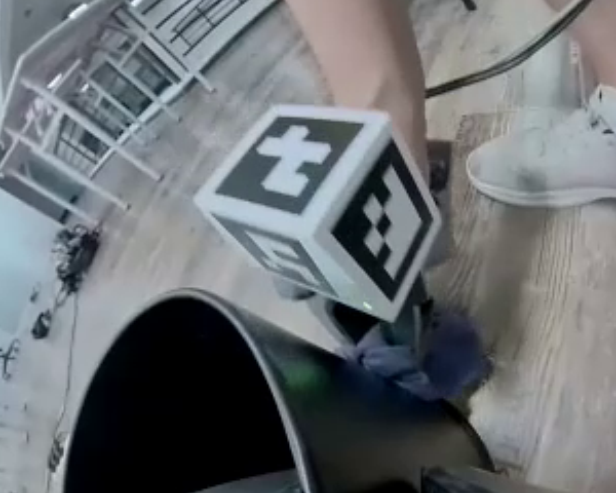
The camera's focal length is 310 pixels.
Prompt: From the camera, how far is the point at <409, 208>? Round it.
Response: Maybe 13 cm.

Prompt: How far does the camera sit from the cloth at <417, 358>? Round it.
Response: Maybe 20 cm.

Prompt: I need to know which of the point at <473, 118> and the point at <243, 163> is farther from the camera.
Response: My answer is the point at <473, 118>.

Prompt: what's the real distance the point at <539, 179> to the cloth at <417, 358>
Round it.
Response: Looks like 25 cm.

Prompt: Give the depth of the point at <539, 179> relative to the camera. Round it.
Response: It's roughly 28 cm from the lens.

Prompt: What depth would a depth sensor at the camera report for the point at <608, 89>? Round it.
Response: Somewhere near 19 cm.

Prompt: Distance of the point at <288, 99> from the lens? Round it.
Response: 96 cm.

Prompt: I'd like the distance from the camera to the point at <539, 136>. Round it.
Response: Close to 28 cm.

